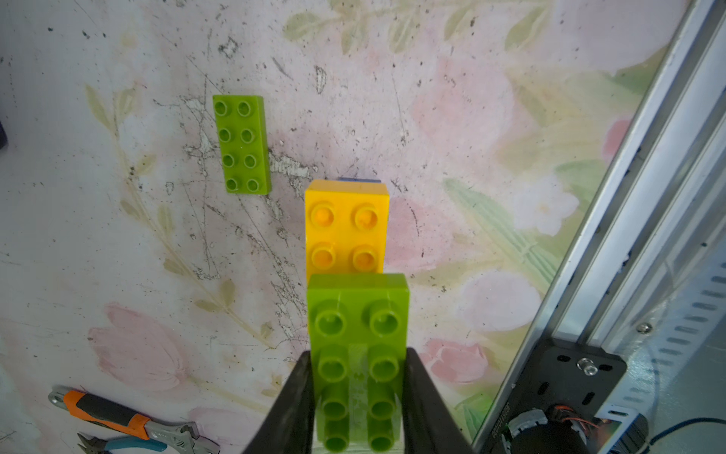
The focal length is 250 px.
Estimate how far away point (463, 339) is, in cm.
23.1
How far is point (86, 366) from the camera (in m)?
0.287
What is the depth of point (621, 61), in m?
0.153
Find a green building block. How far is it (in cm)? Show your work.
Position in the image: (238, 111)
Edge pixels: (219, 146), (266, 142)
Apparent span = √((266 - 219)² + (146 - 142)²) = 47 px
Actual span ≈ 3.4 cm
Depth = focal length × actual span / apparent span = 250 × 3.4 / 47 = 18.1 cm
